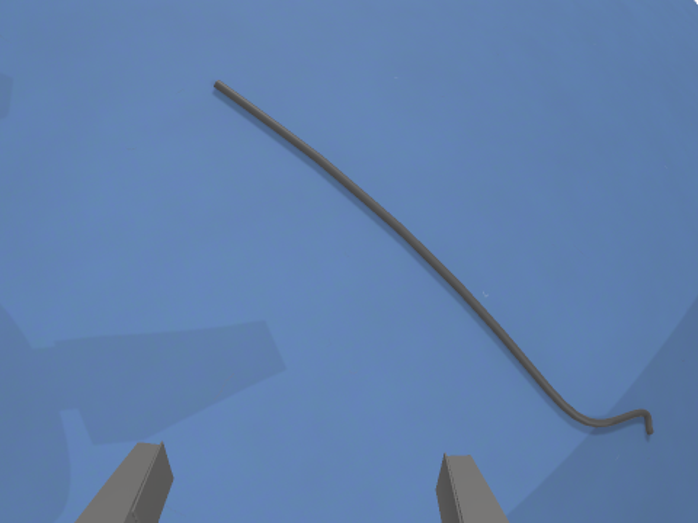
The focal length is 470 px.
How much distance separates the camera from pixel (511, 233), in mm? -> Estimated at 268 millimeters.
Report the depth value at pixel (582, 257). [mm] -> It's about 282 millimeters away.
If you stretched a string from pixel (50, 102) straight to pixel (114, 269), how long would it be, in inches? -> approx 4 inches
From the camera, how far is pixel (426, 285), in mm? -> About 237 millimeters from the camera.
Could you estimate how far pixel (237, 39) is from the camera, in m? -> About 0.26 meters from the camera.
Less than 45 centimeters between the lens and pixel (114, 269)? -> yep
